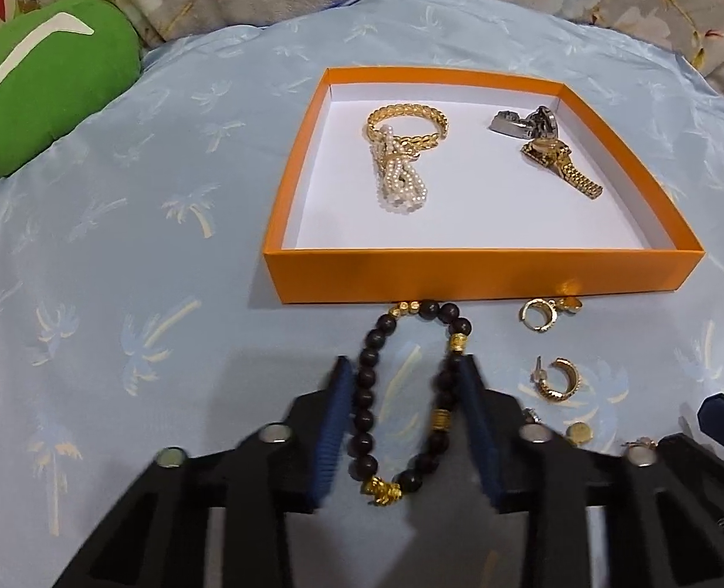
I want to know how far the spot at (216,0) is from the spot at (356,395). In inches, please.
21.5 inches

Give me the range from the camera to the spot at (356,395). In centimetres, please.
12.4 centimetres

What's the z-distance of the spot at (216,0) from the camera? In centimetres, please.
35.6 centimetres

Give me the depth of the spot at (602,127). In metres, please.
0.196 metres

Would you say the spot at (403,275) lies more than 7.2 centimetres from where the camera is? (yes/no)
yes

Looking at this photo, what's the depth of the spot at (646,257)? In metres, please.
0.122 metres

